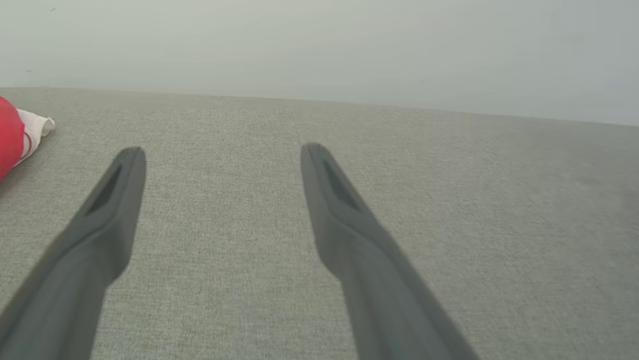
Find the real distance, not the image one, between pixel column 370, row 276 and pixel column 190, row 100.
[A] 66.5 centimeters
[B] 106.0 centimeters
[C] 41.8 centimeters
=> [C]
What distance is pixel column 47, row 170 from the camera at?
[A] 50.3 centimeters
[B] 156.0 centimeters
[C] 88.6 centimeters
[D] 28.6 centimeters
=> [D]
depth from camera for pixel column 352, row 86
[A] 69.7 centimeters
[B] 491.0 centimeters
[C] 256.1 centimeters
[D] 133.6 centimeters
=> [A]
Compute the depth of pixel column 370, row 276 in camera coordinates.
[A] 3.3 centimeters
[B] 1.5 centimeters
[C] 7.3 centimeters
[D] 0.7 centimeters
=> [C]
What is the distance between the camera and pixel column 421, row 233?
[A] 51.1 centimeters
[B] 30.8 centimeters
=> [B]
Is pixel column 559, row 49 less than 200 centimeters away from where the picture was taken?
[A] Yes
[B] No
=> [A]
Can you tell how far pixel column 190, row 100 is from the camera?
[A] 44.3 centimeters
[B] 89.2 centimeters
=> [A]
